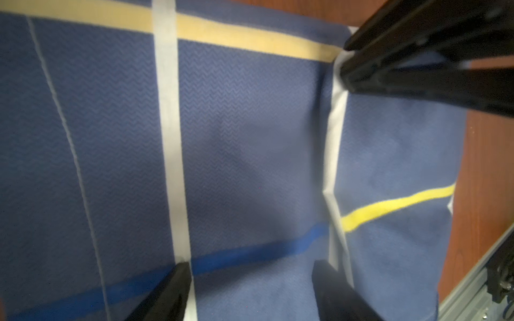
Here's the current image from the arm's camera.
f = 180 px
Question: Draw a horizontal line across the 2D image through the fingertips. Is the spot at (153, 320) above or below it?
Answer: Below.

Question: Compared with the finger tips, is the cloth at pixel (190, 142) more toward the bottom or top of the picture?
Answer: Top.

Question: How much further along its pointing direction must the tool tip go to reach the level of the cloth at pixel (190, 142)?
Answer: 2.2 cm.

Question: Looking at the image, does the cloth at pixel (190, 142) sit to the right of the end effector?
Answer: No.

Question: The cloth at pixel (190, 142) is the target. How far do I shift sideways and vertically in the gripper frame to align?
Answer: 3.2 cm left, 5.6 cm up.

